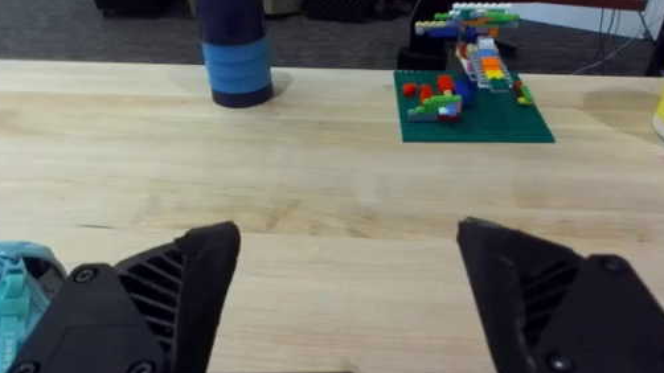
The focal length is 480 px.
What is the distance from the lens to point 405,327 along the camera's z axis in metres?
0.331

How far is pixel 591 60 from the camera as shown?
2.627 meters

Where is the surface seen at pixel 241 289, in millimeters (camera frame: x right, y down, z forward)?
(-67, 77, 361)

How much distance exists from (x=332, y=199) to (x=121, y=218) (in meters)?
0.185

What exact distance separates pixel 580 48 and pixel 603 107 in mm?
2569

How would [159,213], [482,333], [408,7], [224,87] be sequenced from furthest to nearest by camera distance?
[408,7], [224,87], [159,213], [482,333]

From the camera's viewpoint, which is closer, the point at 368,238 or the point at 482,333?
the point at 482,333

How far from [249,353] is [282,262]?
82 mm

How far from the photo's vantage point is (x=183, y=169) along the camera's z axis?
47.8 cm

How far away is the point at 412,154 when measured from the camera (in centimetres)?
49.0

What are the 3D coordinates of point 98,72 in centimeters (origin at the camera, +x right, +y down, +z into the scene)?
(-30.7, -15.1, 64.9)

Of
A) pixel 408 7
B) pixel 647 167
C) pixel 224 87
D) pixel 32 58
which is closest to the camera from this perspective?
pixel 647 167

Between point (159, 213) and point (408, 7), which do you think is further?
point (408, 7)

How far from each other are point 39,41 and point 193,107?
9.743 feet

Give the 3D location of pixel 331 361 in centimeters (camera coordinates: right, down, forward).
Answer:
(0.0, 11.4, 31.3)

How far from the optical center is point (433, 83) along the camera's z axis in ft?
1.942

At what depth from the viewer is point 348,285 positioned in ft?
1.188

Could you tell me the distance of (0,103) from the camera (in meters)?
0.586

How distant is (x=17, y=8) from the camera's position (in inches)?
134.94

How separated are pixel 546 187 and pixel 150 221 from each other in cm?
35.9

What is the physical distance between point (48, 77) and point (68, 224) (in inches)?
12.36

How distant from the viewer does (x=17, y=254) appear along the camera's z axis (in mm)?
291

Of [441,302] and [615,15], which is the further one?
[615,15]
